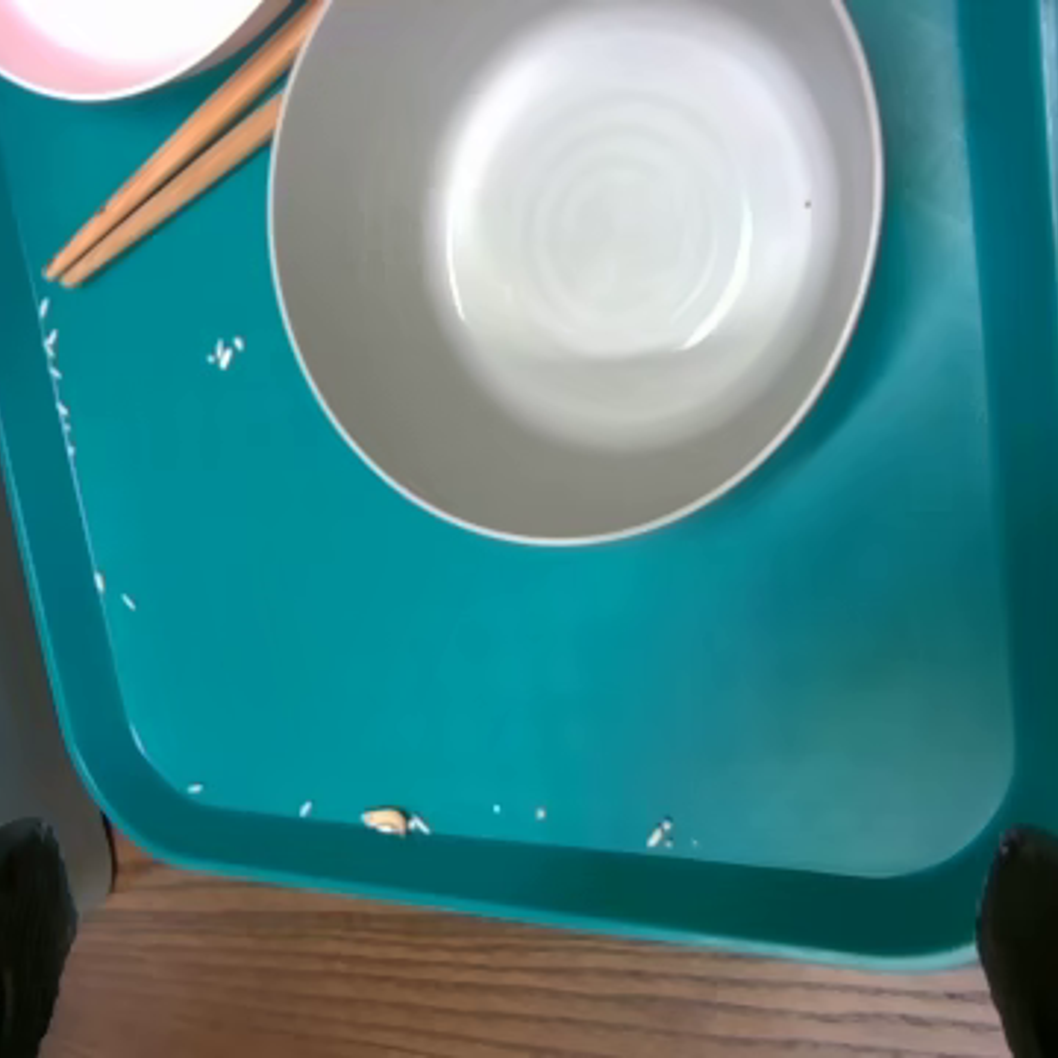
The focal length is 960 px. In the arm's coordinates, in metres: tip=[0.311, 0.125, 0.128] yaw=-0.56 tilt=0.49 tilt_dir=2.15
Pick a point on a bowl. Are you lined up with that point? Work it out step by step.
Bowl: pixel (577, 177)
Spot straight below the gripper: (783, 561)
Gap right in the picture ~ -0.051 m
Gap up in the picture ~ 0.083 m
Picture right, in the arm's axes = (cos(yaw), sin(yaw)) = (cos(-0.56), sin(-0.56)) = (0.847, -0.531)
Picture up, in the arm's axes = (-sin(yaw), cos(yaw)) = (0.531, 0.847)
Move = gap right * picture right + gap up * picture up = -0.051 * (0.847, -0.531) + 0.083 * (0.531, 0.847) = (0.001, 0.097) m
Target = tip + move = (0.311, 0.125) + (0.001, 0.097) = (0.312, 0.222) m
Length of the move = sqrt(0.001**2 + 0.097**2) = 0.097 m
Lined up (within 0.02 m)? 0.097 >= 0.02, so no
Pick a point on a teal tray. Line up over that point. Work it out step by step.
Teal tray: pixel (794, 677)
Spot straight below the gripper: (783, 561)
Gap right in the picture ~ 0.004 m
Gap up in the picture ~ -0.027 m
Picture right, in the arm's axes = (cos(yaw), sin(yaw)) = (cos(-0.56), sin(-0.56)) = (0.847, -0.531)
Picture up, in the arm's axes = (-sin(yaw), cos(yaw)) = (0.531, 0.847)
Move = gap right * picture right + gap up * picture up = 0.004 * (0.847, -0.531) + (-0.027) * (0.531, 0.847) = (-0.011, -0.025) m
Target = tip + move = (0.311, 0.125) + (-0.011, -0.025) = (0.300, 0.100) m
Length of the move = sqrt((-0.011)**2 + (-0.025)**2) = 0.027 m
Already lined up (within 0.02 m)? 0.027 >= 0.02, so no
